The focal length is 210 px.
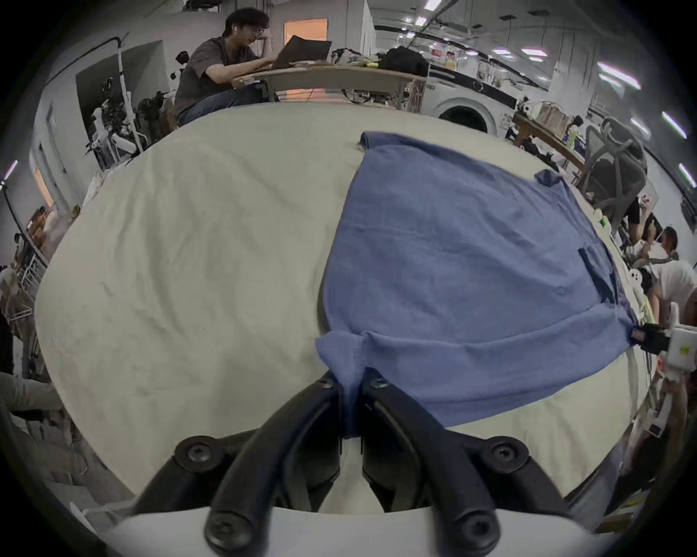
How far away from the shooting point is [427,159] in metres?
0.276

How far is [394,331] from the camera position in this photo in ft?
0.442

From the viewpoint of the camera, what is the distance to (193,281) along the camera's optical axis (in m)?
0.144

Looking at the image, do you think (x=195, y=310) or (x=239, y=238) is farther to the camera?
(x=239, y=238)

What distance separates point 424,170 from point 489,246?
0.482 feet

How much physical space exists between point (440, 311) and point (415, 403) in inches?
3.53

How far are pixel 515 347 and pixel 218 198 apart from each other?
33.8 centimetres

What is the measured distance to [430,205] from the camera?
21.4 cm

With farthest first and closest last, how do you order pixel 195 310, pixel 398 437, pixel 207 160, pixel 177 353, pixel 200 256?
1. pixel 207 160
2. pixel 200 256
3. pixel 195 310
4. pixel 177 353
5. pixel 398 437

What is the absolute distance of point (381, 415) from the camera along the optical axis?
0.222 feet

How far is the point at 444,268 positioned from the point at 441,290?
23 mm

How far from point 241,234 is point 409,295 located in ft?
0.521

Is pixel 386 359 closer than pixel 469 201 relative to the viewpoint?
Yes

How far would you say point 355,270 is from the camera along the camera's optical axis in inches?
6.25

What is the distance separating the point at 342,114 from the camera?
0.464m

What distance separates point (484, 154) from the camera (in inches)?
15.60

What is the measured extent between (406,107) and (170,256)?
1.367m

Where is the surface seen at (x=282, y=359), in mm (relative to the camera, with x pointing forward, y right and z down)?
(124, -43, 53)

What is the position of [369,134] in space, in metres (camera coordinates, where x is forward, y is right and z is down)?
(0.288, 0.034, -0.241)

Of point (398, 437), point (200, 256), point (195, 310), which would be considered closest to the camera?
point (398, 437)

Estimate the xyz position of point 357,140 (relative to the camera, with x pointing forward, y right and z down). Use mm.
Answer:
(319, 16, -251)

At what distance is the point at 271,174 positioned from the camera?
0.235 metres
